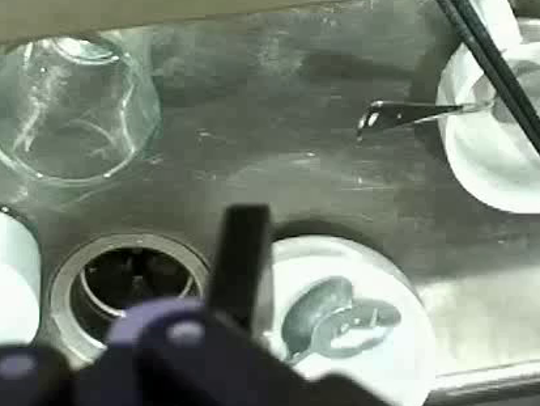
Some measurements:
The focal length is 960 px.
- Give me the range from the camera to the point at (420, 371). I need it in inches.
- around 26 in
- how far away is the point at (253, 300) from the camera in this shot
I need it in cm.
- around 13 cm
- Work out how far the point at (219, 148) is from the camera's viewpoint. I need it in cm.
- around 64 cm
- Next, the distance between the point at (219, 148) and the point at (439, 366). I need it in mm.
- around 241 mm
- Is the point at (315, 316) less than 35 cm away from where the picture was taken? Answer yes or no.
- no
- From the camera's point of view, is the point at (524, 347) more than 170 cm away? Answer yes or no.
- no
